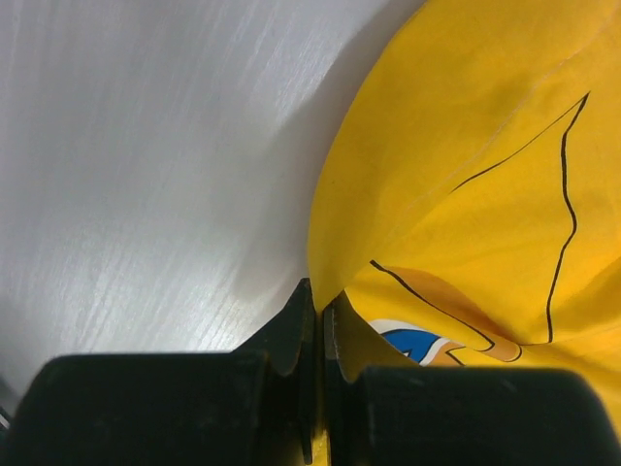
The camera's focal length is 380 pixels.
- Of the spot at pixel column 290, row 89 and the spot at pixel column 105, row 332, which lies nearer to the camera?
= spot at pixel column 290, row 89
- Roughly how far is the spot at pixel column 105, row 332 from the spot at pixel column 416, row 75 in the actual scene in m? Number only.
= 0.158
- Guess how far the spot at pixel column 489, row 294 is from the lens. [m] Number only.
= 0.173
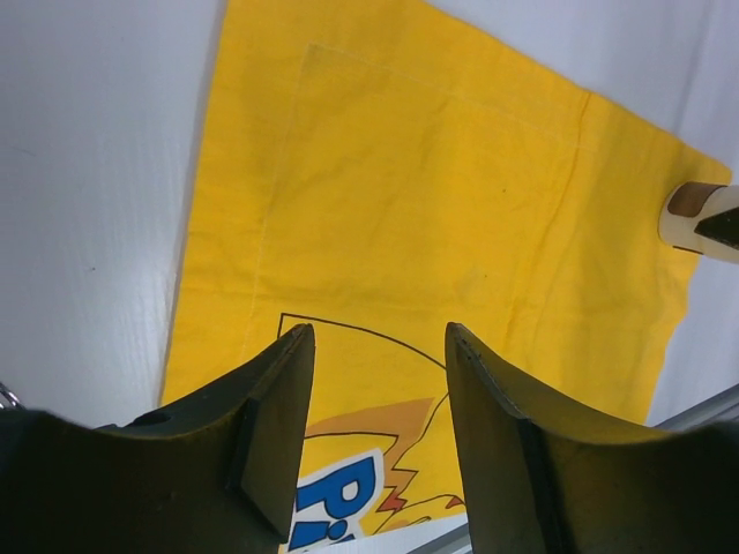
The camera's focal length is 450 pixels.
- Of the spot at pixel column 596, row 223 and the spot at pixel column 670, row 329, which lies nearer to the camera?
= spot at pixel column 596, row 223
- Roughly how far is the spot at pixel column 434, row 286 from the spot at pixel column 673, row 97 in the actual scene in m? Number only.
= 0.297
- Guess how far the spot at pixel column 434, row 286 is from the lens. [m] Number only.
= 0.329
